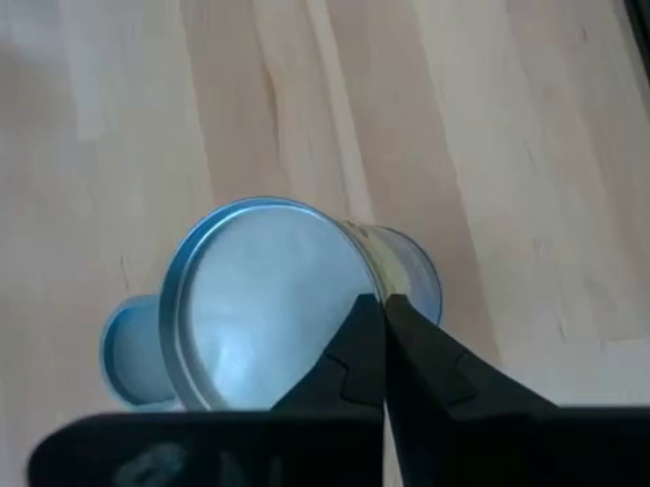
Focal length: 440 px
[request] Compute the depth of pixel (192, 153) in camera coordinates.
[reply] about 0.282 m
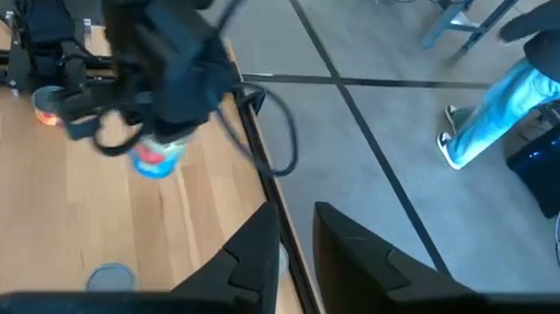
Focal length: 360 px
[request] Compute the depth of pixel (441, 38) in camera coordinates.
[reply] about 3.472 m
